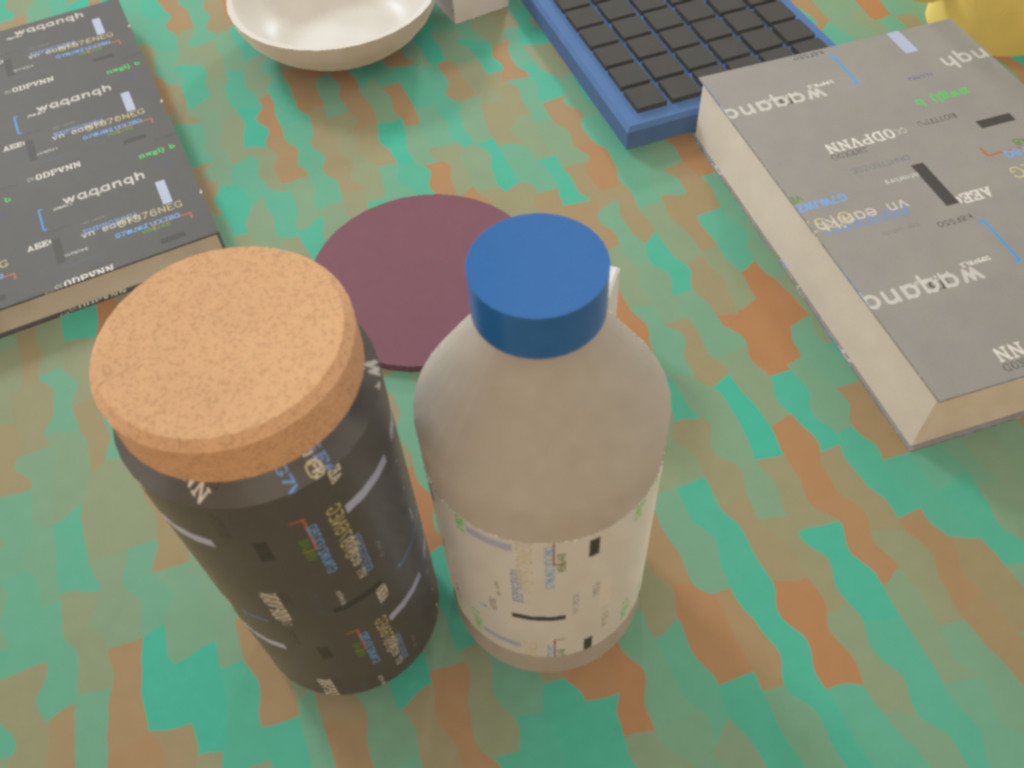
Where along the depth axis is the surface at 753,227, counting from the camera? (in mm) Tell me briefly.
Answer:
410 mm from the camera.
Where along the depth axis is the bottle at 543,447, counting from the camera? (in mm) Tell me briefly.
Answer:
198 mm from the camera.
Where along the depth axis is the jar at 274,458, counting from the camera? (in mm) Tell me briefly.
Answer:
180 mm from the camera.
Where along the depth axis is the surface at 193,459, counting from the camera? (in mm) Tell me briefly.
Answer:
174 mm from the camera.
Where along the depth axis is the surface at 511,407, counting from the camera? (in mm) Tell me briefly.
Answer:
196 mm from the camera.
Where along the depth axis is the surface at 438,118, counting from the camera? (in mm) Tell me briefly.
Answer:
467 mm from the camera.
